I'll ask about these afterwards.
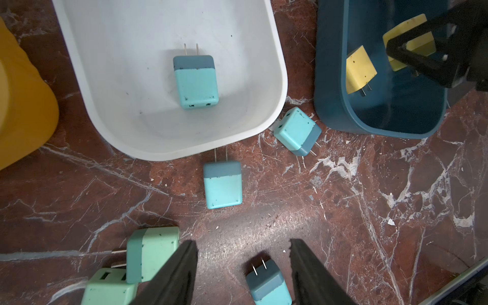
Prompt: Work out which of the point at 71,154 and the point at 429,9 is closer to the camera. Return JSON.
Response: {"answer": "point at 71,154"}

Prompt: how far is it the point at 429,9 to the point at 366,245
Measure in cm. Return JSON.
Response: {"answer_cm": 33.2}

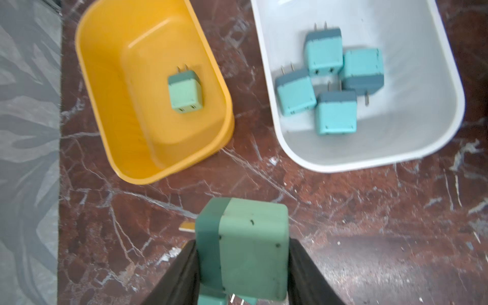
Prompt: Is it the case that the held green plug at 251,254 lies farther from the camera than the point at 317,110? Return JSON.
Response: {"answer": false}

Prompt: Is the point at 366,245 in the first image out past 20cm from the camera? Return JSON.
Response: {"answer": true}

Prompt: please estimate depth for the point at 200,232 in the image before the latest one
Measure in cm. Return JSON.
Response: {"answer_cm": 20.3}

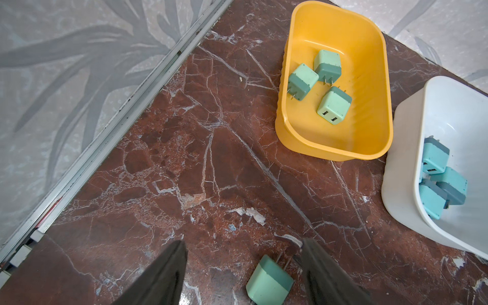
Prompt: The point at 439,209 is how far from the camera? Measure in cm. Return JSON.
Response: {"answer_cm": 25.9}

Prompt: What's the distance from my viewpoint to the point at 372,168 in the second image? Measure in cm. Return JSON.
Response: {"answer_cm": 21.3}

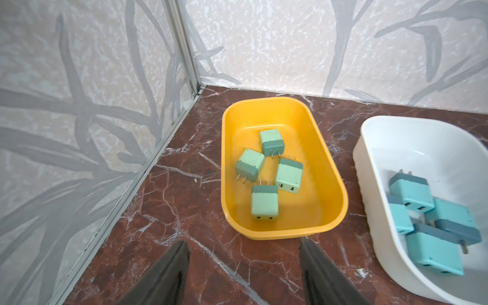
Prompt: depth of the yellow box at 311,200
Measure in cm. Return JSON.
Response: {"answer_cm": 27.9}

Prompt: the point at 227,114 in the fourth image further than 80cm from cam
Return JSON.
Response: {"answer": false}

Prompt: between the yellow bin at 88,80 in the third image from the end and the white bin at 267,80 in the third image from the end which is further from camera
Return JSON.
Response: {"answer": "yellow bin"}

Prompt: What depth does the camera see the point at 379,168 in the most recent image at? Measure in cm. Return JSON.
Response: {"answer_cm": 30.8}

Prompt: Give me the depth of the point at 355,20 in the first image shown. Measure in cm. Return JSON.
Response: {"answer_cm": 25.8}

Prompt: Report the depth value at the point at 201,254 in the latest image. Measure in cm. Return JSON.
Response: {"answer_cm": 24.6}

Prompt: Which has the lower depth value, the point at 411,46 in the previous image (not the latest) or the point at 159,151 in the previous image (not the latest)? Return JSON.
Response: {"answer": "point at 159,151 in the previous image (not the latest)"}

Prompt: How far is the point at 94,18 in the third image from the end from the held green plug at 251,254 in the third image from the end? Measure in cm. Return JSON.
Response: {"answer_cm": 34.2}

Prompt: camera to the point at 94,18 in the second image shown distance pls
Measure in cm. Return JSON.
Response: {"answer_cm": 23.7}

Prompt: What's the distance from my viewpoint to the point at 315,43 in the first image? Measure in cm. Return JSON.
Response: {"answer_cm": 24.6}

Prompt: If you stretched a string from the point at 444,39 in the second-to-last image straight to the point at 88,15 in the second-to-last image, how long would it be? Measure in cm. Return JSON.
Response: {"answer_cm": 65.8}

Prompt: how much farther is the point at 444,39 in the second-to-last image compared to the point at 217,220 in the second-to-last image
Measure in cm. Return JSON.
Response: {"answer_cm": 13.9}

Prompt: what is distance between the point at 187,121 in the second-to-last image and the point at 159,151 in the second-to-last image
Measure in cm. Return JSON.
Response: {"answer_cm": 6.0}

